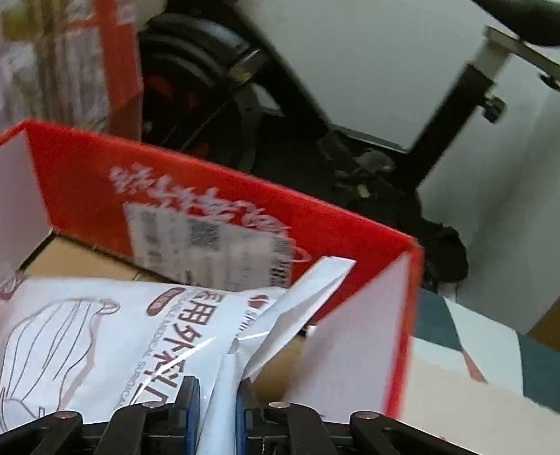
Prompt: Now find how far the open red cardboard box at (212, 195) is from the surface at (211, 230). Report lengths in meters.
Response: ~0.027 m

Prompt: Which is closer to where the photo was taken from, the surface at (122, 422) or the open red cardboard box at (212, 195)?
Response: the surface at (122, 422)

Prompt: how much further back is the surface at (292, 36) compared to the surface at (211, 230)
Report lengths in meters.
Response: ~0.687 m

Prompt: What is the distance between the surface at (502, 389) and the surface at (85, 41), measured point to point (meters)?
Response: ~0.730 m

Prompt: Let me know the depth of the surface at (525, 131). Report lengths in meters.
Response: ~0.883 m

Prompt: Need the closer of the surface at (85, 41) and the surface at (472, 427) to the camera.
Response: the surface at (472, 427)

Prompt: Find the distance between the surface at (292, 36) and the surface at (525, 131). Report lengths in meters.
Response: ~0.637 m

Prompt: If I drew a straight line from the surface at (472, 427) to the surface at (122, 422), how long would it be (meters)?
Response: ~0.299 m

